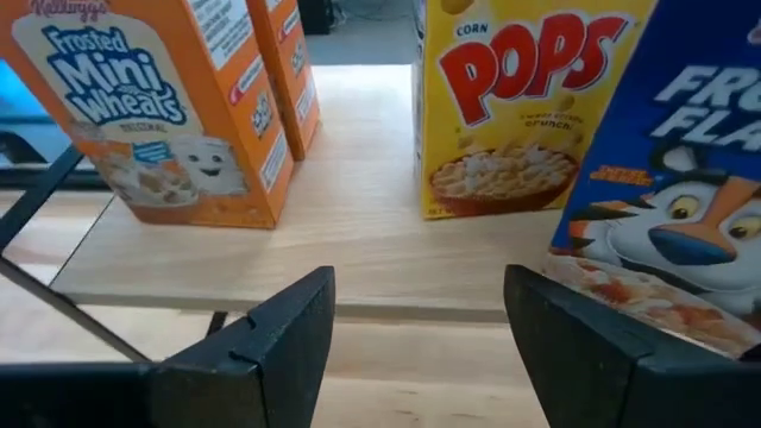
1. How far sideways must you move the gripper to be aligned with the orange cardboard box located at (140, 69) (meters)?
left: 0.092
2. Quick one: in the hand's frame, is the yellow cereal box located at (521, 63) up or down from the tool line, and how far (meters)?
up: 0.058
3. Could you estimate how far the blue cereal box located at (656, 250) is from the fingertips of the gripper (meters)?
0.079
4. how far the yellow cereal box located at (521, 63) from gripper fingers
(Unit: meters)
0.082
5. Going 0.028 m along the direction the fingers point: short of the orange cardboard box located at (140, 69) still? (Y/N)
Y
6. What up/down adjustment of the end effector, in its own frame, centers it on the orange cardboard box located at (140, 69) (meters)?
up: 0.056
